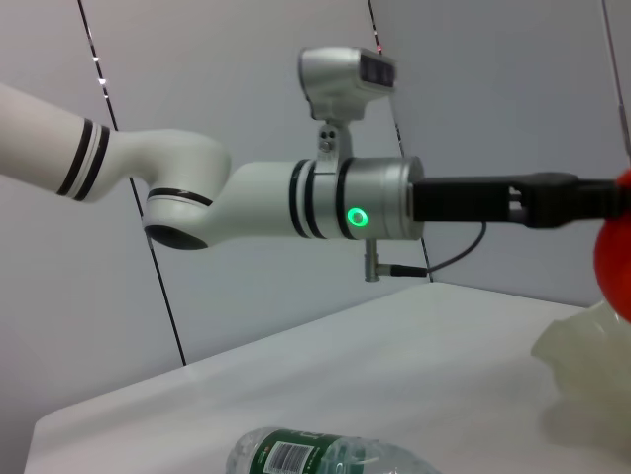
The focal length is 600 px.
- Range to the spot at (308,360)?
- Estimated at 72.0 centimeters.
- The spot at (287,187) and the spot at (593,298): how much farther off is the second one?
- The gap is 22.2 centimeters.
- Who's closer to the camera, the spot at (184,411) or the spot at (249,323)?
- The spot at (184,411) sits closer.
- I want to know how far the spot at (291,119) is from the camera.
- Roughly 86.5 centimeters from the viewpoint.
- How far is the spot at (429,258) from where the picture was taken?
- The depth is 94.5 centimeters.
